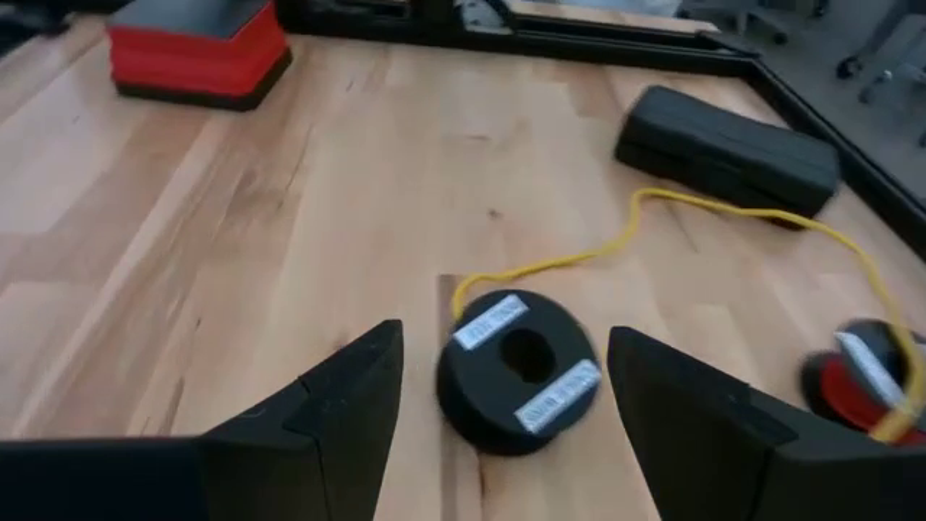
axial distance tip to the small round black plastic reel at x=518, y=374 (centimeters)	8.2
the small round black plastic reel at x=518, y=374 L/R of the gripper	right
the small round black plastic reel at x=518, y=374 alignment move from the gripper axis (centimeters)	right by 1.3, down by 6.3
